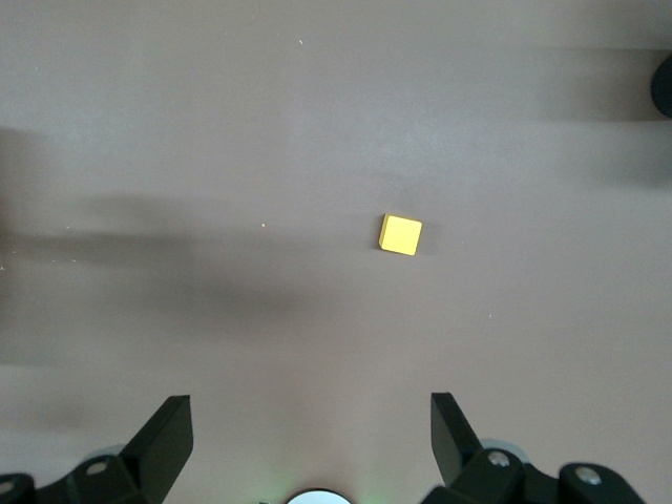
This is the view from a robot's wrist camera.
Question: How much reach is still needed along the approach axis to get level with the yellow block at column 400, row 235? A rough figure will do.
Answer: Ignoring sideways offset, the yellow block at column 400, row 235 is ahead of the fingertips along the gripper's axis by 0.43 m.

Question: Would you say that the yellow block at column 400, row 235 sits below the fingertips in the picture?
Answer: No.

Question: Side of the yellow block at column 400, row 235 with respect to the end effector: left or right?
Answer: From the hand's current position, the yellow block at column 400, row 235 is to the right.

